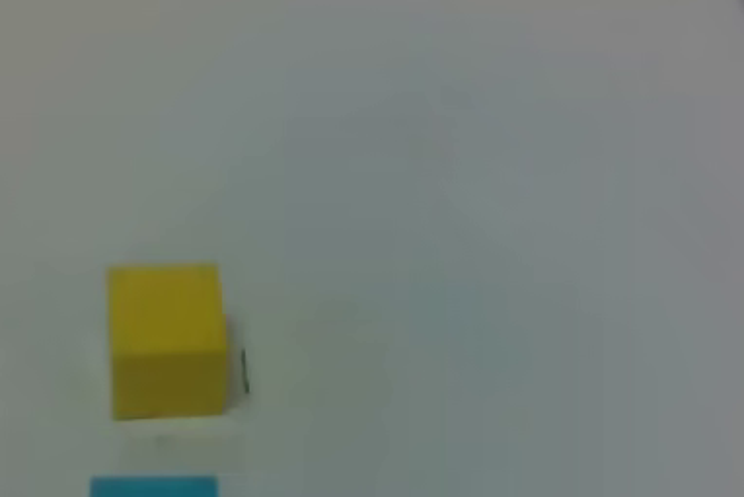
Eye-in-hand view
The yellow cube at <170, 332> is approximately 1.5 inches in width.
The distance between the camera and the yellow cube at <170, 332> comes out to 15.3 inches.
